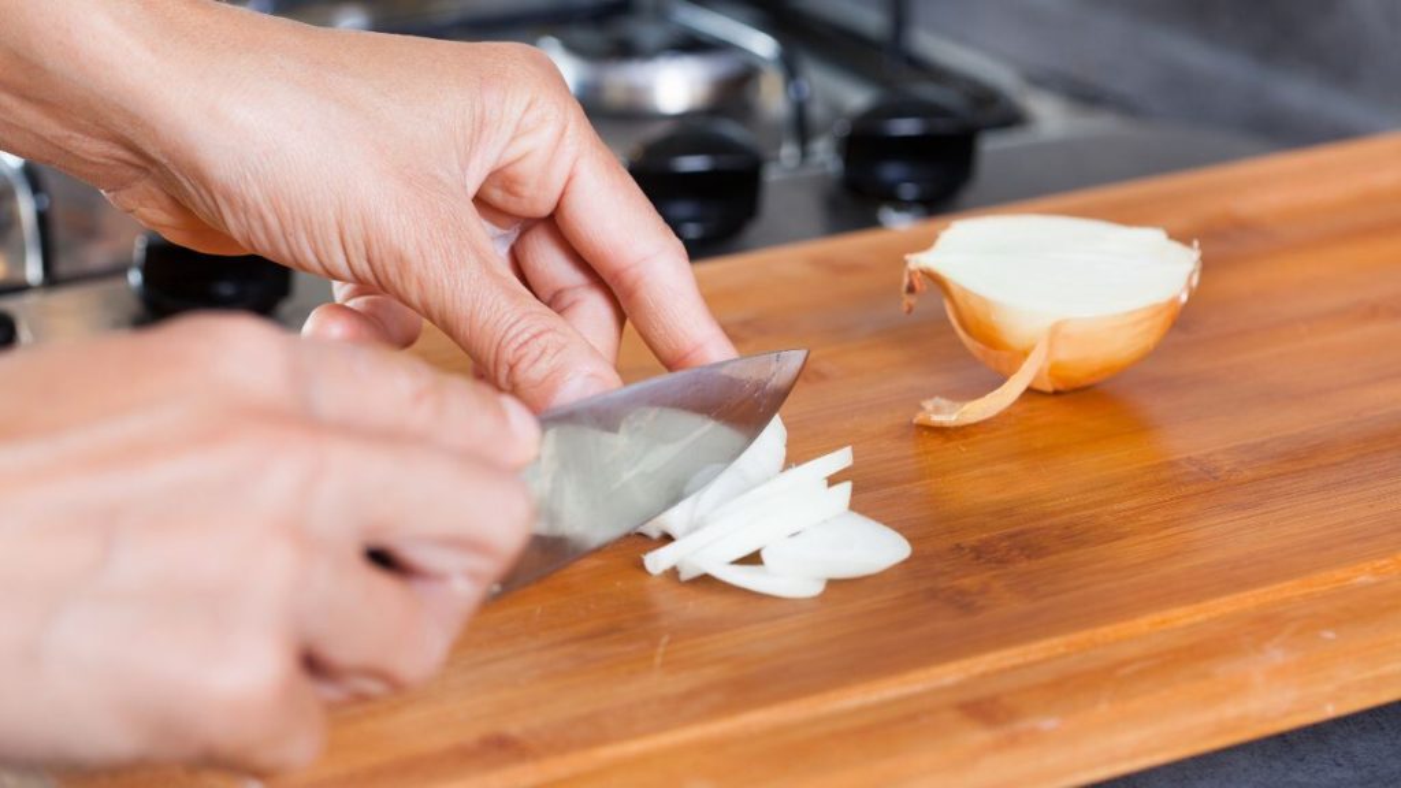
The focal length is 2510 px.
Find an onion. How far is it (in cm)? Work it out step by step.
Location: (1051, 300)
Edge pixels: (909, 308), (1200, 272)
Size in the image = √((1200 - 909)² + (308 - 272)²) = 293 px
Physical size ≈ 8.2 cm
Distance from the camera = focal length × physical size / size in the image = 2510 × 8.2 / 293 = 70.2 cm
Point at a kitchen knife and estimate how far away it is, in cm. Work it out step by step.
Location: (642, 452)
Edge pixels: (493, 588), (805, 350)
Size in the image = √((805 - 493)² + (588 - 350)²) = 392 px
Physical size ≈ 9.8 cm
Distance from the camera = focal length × physical size / size in the image = 2510 × 9.8 / 392 = 62.8 cm
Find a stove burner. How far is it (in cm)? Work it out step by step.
Location: (650, 67)
Edge pixels: (541, 48), (754, 81)
Size in the image = √((754 - 541)² + (81 - 48)²) = 216 px
Physical size ≈ 9.6 cm
Distance from the camera = focal length × physical size / size in the image = 2510 × 9.6 / 216 = 111.6 cm
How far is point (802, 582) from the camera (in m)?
0.616
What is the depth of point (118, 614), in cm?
48.3
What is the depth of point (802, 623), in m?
0.604
